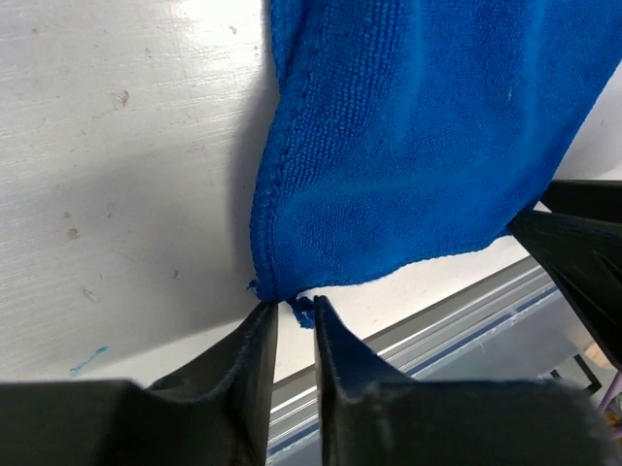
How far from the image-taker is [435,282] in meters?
0.218

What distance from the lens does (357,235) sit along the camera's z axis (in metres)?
0.138

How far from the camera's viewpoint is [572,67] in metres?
0.136

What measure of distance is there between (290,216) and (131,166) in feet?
0.150

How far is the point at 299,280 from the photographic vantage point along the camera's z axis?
0.139 meters

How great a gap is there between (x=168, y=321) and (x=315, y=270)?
0.054 m

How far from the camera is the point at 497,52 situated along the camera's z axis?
0.112 metres

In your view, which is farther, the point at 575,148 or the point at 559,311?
the point at 559,311

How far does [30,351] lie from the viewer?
10.8cm

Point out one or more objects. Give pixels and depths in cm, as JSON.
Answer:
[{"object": "towel", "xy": [418, 146], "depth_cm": 12.0}]

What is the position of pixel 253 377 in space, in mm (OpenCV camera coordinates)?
(-13, 30, 79)

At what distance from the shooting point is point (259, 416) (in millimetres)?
87

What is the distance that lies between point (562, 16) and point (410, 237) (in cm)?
8.9

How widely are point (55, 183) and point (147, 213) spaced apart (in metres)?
0.021

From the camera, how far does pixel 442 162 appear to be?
131 millimetres

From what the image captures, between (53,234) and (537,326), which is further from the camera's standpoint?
(537,326)

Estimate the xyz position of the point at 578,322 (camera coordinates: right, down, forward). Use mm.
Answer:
(380, 126, 545)

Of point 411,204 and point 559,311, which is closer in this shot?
point 411,204
